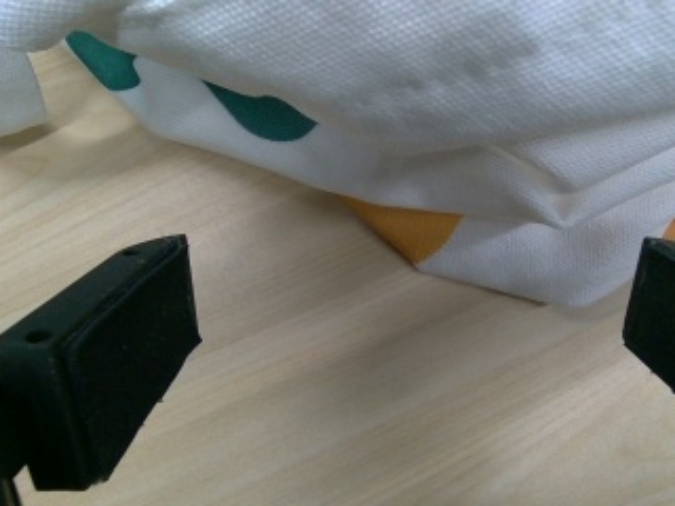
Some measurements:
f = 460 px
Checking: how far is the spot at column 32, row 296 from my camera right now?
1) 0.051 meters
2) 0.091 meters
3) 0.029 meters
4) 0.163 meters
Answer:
4
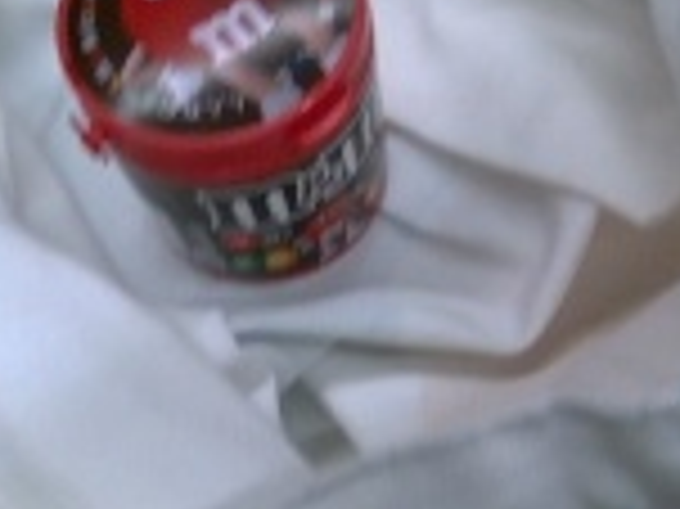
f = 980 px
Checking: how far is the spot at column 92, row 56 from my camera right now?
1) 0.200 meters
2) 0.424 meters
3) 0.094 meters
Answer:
1
